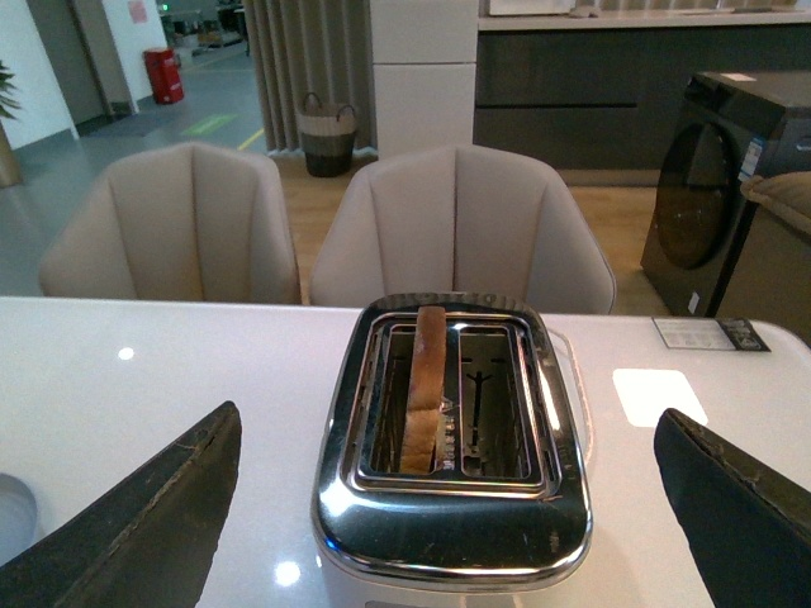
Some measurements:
> How far does the bread at (426, 383) sit from the gripper fingertips (centimeters)?
18.8 cm
> Must the jaws be moved left so they line up with the shiny two-slot metal toaster at (488, 528)? Reply YES or NO.
NO
> wrist camera: gripper needs up or down to point at the shiny two-slot metal toaster at (488, 528)?
down
